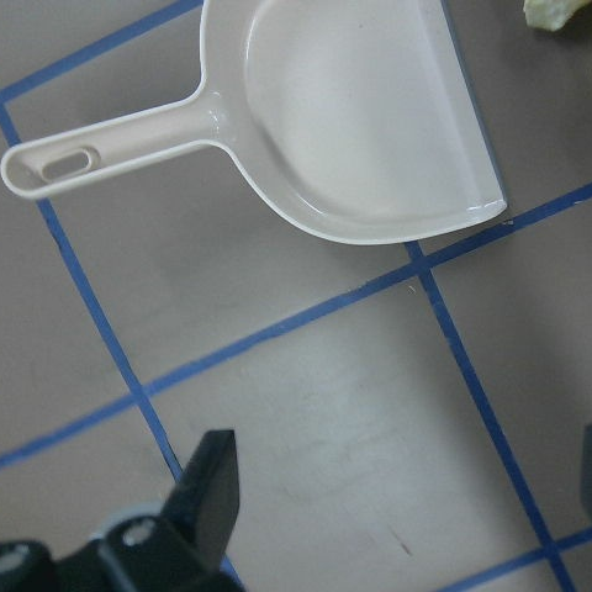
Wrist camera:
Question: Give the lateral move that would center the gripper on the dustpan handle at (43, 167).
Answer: 210mm to the left

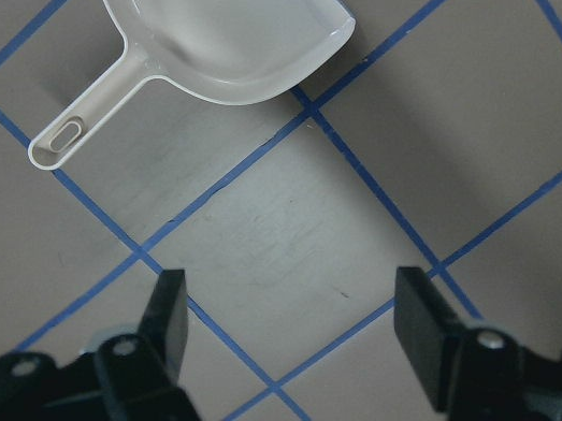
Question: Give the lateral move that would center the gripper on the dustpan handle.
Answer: 134mm to the left

